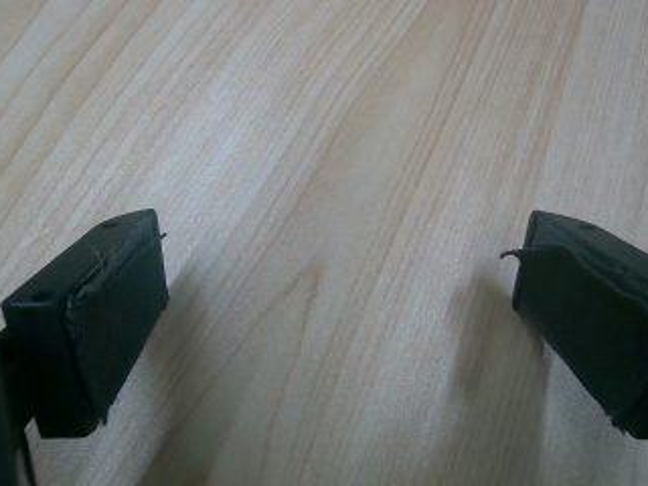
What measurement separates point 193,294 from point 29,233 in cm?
4.5

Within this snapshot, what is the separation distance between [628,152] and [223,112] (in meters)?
0.11

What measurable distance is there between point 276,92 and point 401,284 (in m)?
0.07

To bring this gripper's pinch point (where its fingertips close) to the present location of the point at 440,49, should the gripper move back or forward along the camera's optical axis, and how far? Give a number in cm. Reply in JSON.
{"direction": "forward", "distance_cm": 2.5}

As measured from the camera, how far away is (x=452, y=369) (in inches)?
3.84

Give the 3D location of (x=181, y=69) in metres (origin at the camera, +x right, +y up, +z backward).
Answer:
(-0.043, 0.052, -0.130)

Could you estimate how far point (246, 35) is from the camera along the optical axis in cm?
13.6

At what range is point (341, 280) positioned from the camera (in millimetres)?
105

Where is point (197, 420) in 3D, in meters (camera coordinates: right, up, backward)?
(-0.026, -0.037, -0.090)

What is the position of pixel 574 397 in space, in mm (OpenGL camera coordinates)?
(54, -34, -96)

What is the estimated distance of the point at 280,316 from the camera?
0.10 meters

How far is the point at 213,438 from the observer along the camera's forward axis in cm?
8.9

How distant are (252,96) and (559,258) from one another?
9.0 centimetres

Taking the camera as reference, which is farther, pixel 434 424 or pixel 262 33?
pixel 262 33

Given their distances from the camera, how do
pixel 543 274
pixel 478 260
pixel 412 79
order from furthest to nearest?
pixel 412 79, pixel 478 260, pixel 543 274

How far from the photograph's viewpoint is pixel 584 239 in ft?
0.25

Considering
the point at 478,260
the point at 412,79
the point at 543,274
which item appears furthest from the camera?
the point at 412,79

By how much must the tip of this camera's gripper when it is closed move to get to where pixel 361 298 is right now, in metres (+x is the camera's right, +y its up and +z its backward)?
(0.003, -0.011, 0.009)

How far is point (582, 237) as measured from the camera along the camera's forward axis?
7.8cm

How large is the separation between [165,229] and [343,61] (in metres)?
0.07

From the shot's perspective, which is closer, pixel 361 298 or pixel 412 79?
pixel 361 298

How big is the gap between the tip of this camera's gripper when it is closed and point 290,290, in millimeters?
19

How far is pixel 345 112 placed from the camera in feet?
0.41

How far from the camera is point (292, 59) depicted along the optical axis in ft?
0.44

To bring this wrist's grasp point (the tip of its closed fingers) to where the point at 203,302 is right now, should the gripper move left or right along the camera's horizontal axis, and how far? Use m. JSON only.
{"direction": "left", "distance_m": 0.034}

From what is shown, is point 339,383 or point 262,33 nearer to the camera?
point 339,383

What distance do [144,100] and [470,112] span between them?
3.69 inches
